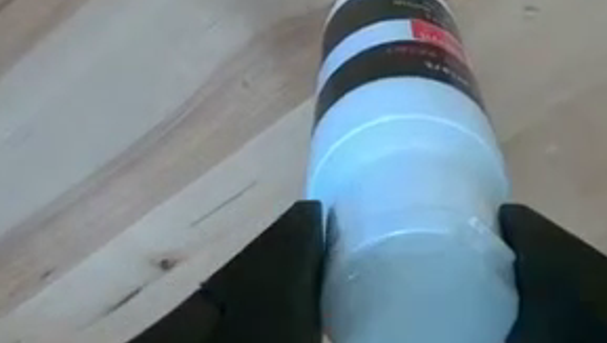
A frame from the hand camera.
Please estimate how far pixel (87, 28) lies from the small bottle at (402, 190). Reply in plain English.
Approximately 12.0cm.
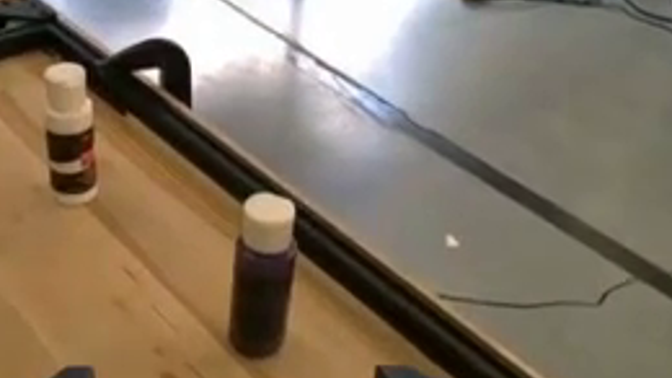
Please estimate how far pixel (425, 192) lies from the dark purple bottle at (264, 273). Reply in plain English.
Approximately 172.3cm.
